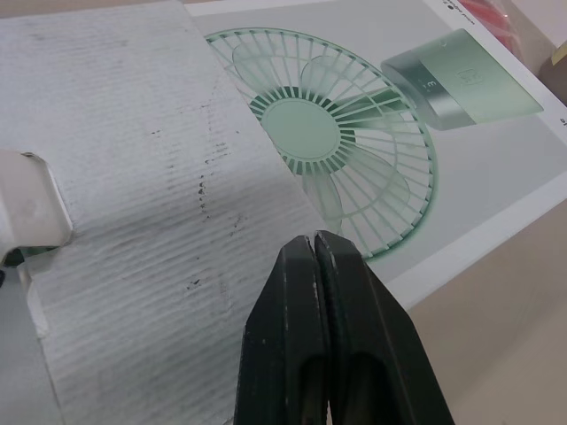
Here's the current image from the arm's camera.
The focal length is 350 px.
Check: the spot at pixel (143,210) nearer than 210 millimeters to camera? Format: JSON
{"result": true}

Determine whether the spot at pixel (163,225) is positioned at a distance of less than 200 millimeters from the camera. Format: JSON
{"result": true}

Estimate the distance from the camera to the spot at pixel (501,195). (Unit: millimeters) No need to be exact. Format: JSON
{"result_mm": 134}

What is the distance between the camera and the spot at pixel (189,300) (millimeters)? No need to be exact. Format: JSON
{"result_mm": 88}

